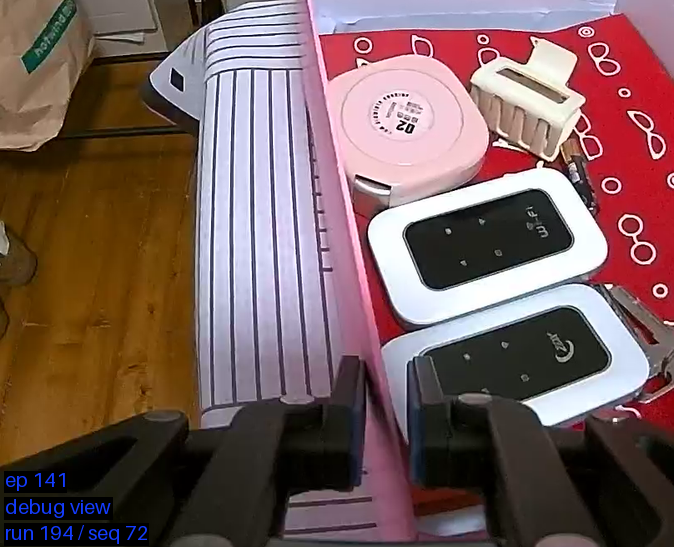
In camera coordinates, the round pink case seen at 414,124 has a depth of twenty-eight centimetres.
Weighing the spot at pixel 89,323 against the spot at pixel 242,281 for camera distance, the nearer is the spot at pixel 242,281.
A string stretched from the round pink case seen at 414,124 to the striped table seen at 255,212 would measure nine centimetres.
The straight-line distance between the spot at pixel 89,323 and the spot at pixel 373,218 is eighty-nine centimetres.
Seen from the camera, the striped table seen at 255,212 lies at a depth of thirty centimetres.
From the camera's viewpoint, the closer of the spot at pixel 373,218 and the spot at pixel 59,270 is the spot at pixel 373,218.
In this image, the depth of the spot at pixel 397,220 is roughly twenty-seven centimetres.
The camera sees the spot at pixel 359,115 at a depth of twenty-eight centimetres.
